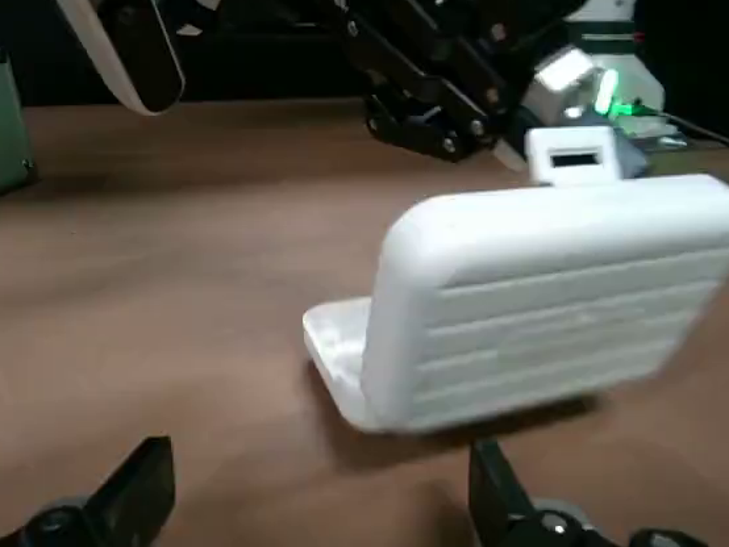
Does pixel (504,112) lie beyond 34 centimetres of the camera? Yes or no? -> no
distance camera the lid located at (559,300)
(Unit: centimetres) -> It's about 13.4 centimetres away.
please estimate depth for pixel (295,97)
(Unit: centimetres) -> Looks like 121.2 centimetres.
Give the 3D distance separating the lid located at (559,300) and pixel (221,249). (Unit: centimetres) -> roughly 25.4 centimetres
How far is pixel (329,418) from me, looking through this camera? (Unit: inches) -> It's about 7.4 inches away.
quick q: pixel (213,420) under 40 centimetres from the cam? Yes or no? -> yes
